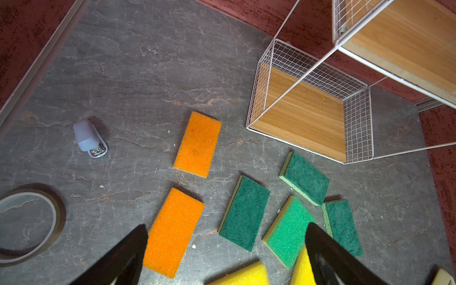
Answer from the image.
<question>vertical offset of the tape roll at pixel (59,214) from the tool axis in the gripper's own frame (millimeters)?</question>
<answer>The gripper's vertical error to the tape roll at pixel (59,214), expressed in its own frame, is 112 mm down.</answer>
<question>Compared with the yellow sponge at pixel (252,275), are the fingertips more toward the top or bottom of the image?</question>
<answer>The fingertips are closer to the top edge than the yellow sponge at pixel (252,275).</answer>
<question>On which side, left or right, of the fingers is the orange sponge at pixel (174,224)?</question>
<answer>Left, I think.</answer>
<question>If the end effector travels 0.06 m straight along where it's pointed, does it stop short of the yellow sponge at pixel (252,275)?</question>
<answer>yes</answer>
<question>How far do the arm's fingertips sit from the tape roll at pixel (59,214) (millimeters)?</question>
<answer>My estimate: 294 mm.</answer>
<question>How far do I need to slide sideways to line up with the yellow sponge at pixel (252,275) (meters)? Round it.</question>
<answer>Something like 0.05 m right.</answer>
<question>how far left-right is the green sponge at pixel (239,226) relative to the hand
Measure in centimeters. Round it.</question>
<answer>Something like 3 cm right.</answer>
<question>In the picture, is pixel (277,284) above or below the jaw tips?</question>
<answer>In the picture, pixel (277,284) is below the jaw tips.</answer>
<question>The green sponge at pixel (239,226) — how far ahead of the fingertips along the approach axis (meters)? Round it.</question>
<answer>0.15 m forward.</answer>
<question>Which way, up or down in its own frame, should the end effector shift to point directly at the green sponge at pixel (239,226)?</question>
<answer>In the end effector's frame, pointing straight at the green sponge at pixel (239,226) requires the gripper to move down.</answer>
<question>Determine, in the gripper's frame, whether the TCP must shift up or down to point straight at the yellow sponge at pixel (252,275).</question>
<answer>For pointing at the yellow sponge at pixel (252,275), the required vertical shift in the tool frame is down.</answer>
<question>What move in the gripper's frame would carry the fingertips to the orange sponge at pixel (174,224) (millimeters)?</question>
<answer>It's 86 mm left, 155 mm down and 127 mm forward in the gripper's frame.</answer>
